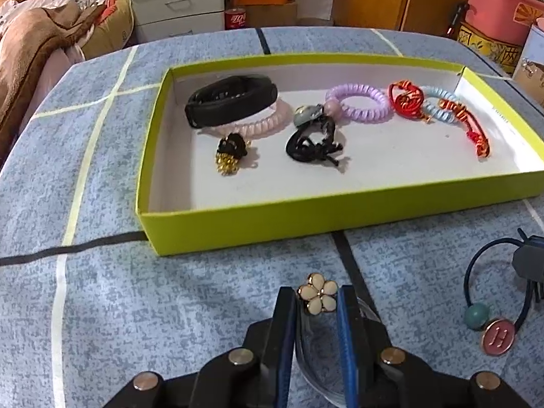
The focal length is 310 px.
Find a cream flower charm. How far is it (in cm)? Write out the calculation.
Position in the image: (318, 293)
Endpoints: (309, 275), (330, 312)
Apparent size = sqrt((330 - 309)^2 + (312 - 275)^2) = 43 px
True size: about 1.7 cm
Distance = focal length * true size / apparent size = 310 * 1.7 / 43 = 12.3 cm
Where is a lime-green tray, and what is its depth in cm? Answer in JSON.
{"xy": [402, 169], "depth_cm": 19.9}
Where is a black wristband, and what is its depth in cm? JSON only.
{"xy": [230, 100], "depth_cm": 18.8}
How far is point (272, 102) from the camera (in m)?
0.205
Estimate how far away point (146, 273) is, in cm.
13.6
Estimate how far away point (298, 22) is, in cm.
156.2
